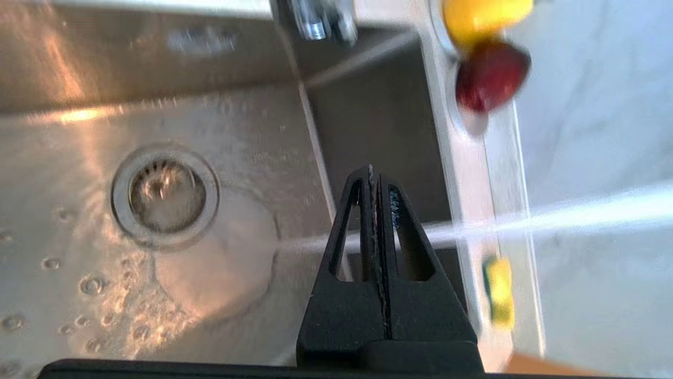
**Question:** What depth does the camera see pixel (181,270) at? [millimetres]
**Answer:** It's roughly 380 millimetres from the lens.

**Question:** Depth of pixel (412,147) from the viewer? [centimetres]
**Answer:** Pixel (412,147) sits about 45.0 centimetres away.

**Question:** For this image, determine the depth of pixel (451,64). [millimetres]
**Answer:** It's 411 millimetres away.

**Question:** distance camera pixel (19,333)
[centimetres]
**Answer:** Roughly 27.8 centimetres.

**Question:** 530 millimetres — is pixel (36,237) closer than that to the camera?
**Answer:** yes

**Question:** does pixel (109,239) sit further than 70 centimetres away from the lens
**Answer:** no

